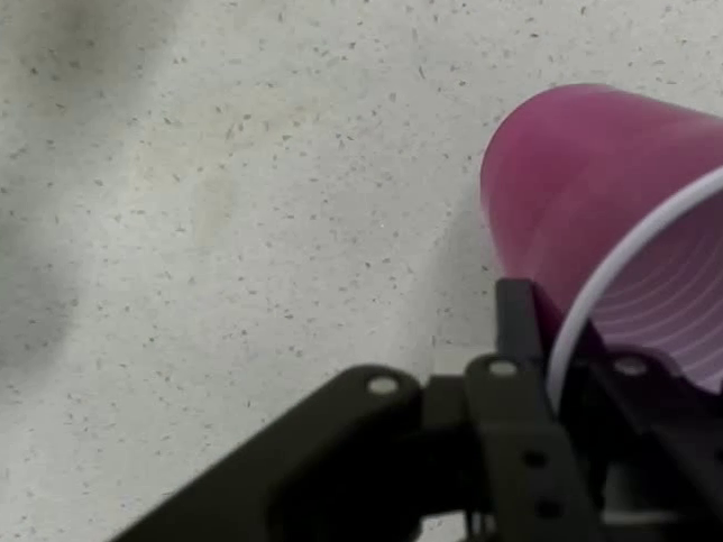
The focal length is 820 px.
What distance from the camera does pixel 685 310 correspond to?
0.225 m

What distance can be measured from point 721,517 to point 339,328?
0.269m

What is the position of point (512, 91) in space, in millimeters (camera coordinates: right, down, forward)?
(58, -69, 313)

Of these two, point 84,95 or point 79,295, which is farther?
point 79,295

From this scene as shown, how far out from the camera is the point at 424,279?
0.345m

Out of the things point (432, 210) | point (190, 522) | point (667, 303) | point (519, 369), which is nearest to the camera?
point (190, 522)

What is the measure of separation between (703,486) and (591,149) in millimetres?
97

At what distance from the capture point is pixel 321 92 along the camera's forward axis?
12.09 inches

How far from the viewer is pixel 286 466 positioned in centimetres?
10.5

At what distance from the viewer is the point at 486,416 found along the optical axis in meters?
0.115

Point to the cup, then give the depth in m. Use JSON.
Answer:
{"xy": [609, 171], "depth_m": 0.158}

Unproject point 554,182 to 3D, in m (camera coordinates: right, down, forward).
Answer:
(0.042, -0.019, 0.179)

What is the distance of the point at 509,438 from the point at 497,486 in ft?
0.033

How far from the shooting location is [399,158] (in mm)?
321

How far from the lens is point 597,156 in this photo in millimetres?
169

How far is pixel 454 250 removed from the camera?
1.116 ft

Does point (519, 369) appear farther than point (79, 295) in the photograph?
No

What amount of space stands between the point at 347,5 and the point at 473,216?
9.8cm
